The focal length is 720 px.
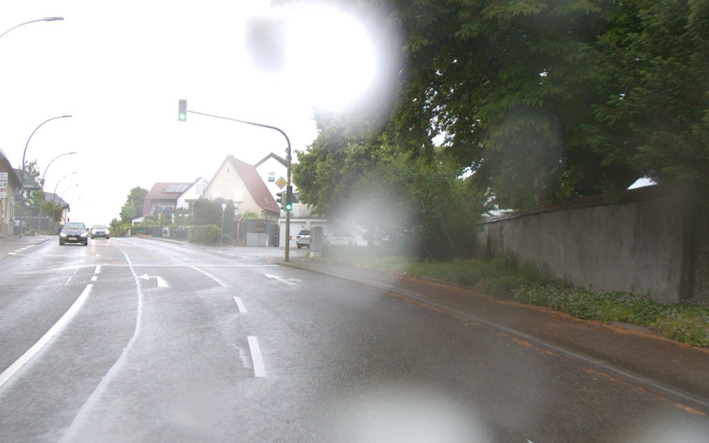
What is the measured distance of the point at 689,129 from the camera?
9859 mm

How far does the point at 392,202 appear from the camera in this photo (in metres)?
26.3

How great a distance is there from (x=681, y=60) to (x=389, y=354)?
5.76 metres

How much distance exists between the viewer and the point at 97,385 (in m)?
6.88

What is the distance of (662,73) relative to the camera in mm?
9756

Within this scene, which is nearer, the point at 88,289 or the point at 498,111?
the point at 498,111

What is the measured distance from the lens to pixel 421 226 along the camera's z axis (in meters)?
25.7

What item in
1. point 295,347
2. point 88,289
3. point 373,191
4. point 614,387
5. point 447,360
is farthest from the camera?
point 373,191

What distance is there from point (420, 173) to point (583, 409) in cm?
2107

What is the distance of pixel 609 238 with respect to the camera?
15.4 meters

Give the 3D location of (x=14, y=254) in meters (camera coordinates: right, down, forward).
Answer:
(-15.15, 1.39, 31.63)

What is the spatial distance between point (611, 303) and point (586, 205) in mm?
4923

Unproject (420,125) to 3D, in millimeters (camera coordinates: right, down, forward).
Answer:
(2183, -3030, 23740)

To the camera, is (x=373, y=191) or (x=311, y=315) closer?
(x=311, y=315)

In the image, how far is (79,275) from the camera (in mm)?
21443

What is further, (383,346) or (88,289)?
(88,289)

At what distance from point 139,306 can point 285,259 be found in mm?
17129

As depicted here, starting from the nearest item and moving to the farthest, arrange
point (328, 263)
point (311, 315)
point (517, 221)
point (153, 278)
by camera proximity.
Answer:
point (311, 315) < point (153, 278) < point (517, 221) < point (328, 263)

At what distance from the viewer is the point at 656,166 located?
1124 centimetres

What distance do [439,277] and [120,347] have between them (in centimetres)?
1246

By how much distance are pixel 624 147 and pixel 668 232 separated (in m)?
2.67

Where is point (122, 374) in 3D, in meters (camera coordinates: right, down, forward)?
(-2.39, 1.50, 7.30)

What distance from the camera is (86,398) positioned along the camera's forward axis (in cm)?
633
